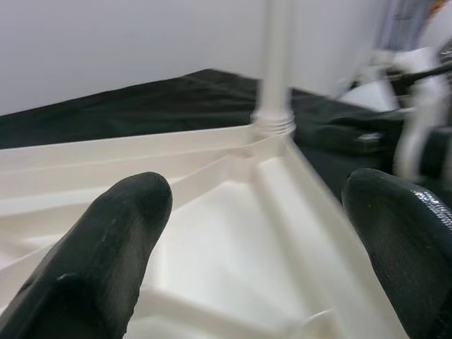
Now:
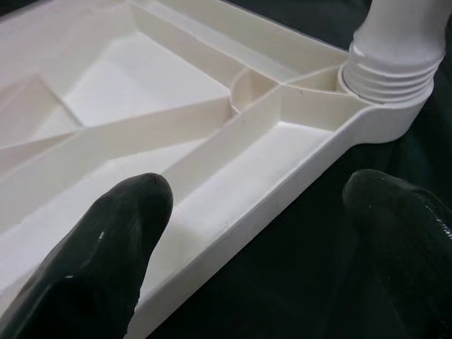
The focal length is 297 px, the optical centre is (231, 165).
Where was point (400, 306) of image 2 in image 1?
on the gripper
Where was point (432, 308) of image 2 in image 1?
on the gripper
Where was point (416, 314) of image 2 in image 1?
on the gripper
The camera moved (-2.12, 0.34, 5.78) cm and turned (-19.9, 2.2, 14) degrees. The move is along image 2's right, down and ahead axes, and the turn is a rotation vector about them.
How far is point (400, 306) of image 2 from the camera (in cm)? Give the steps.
Same point in image 1: it moves with the camera, so can't triangulate
Depth by eye ≈ 7.1 cm
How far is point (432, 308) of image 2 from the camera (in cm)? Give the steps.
Same point in image 1: it moves with the camera, so can't triangulate
Depth by eye ≈ 6.2 cm
